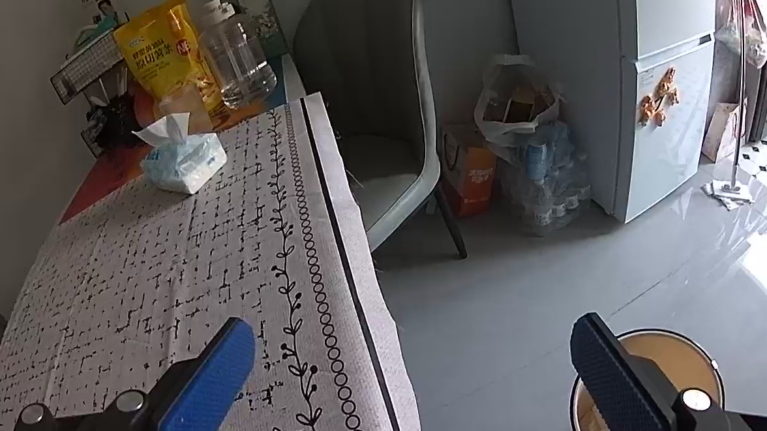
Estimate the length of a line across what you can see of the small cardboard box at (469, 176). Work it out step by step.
Physical size ≈ 31.2 cm
Edge pixels: (469, 124), (469, 214)
Apparent size = 214 - 124 = 90 px
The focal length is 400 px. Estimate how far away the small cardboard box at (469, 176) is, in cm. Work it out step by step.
Depth = focal length · physical size / apparent size = 400 · 31.2 / 90 = 138.7 cm
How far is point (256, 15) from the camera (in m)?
0.942
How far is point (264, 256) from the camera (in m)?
0.388
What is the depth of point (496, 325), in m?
1.067
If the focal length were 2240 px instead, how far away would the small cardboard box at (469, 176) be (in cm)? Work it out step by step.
Depth = focal length · physical size / apparent size = 2240 · 31.2 / 90 = 776.5 cm
